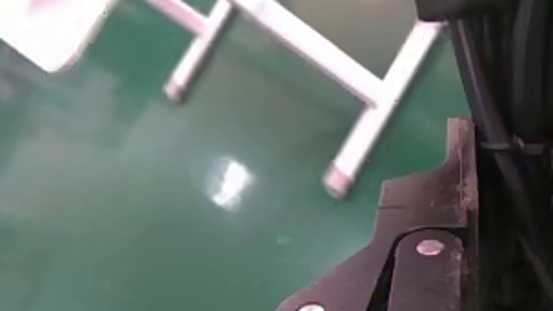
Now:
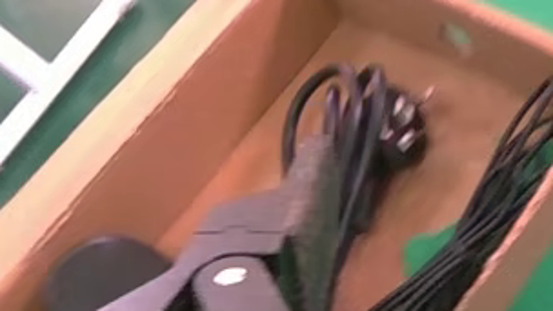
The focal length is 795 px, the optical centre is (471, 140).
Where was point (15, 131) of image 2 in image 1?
[361, 143]
